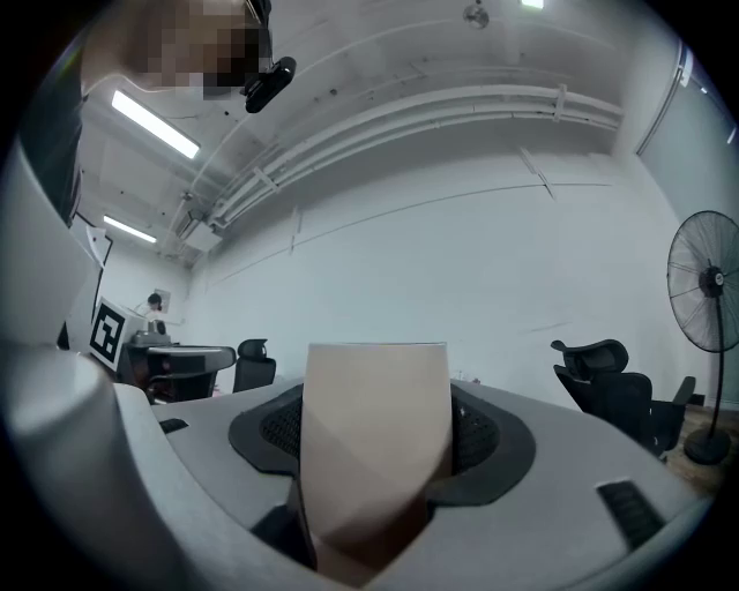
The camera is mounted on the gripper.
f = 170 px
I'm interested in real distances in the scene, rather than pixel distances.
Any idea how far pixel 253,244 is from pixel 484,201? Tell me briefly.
approx 2.80 meters

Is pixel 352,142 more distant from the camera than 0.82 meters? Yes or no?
yes

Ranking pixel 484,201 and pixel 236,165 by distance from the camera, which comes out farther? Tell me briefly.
That would be pixel 236,165.

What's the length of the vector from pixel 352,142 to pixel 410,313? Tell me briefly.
That's roughly 1.49 meters.

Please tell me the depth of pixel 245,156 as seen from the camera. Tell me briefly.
Depth: 1.47 meters.

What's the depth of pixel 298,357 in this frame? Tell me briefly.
Roughly 1.39 meters.

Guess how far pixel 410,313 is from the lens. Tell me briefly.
The depth is 1.12 meters.

